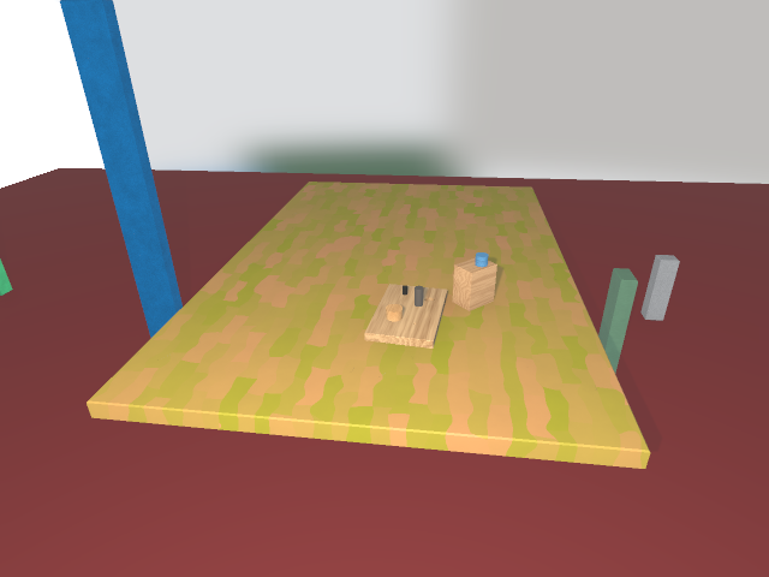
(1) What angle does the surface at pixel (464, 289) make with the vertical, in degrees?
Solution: 0
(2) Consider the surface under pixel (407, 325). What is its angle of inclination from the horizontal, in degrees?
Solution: 1
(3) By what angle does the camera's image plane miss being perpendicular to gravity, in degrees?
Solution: 63
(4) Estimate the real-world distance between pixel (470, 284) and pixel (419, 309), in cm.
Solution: 9.6
